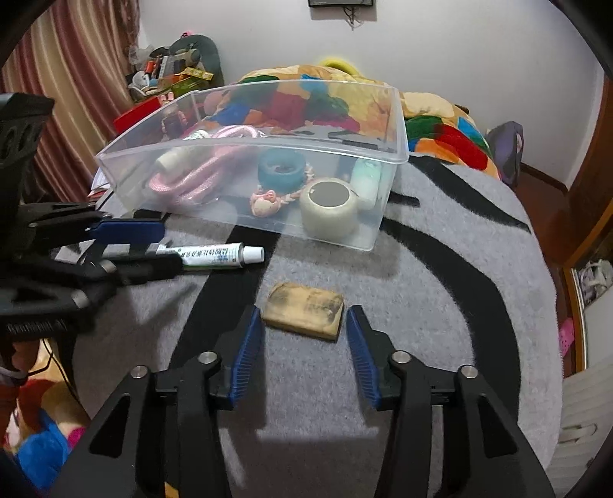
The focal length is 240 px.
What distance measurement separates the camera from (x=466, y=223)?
15.7 centimetres

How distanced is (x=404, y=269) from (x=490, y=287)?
2.56 inches

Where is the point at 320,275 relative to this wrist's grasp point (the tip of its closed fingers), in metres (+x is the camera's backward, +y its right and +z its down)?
(-0.013, 0.011, -0.024)

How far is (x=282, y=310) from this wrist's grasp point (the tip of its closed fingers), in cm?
1.7

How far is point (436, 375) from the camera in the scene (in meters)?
0.07

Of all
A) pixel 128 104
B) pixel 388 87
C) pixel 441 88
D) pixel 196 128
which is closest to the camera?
pixel 388 87

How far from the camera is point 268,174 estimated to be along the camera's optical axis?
0.12 m

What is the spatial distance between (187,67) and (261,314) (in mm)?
1938

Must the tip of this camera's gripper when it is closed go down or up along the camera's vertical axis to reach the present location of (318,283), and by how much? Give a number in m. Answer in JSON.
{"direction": "up", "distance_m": 0.019}

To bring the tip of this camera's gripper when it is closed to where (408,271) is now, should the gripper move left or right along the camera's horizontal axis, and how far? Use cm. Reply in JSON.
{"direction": "right", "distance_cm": 6.6}

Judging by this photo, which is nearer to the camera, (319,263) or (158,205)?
(319,263)

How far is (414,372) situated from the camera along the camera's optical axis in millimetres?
66

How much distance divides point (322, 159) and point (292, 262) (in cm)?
6.8

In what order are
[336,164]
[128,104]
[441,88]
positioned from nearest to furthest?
[336,164], [441,88], [128,104]

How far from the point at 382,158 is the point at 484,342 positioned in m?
0.12

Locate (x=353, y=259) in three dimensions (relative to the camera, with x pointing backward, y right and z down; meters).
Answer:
(-0.147, 0.033, 0.004)

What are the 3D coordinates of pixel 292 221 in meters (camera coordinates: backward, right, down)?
(-0.150, -0.006, -0.021)

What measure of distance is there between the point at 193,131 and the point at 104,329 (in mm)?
260

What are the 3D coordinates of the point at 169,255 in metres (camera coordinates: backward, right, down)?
(-0.119, -0.073, 0.001)

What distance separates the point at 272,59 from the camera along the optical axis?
4.119 ft

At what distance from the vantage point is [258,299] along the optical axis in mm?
135

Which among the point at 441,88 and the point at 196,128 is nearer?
the point at 196,128

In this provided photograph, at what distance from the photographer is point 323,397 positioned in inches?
3.89

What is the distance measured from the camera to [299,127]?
0.801 feet

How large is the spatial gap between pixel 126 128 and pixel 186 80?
669 millimetres

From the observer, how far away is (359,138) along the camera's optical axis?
0.23 m

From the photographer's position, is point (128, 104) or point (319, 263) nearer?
point (319, 263)
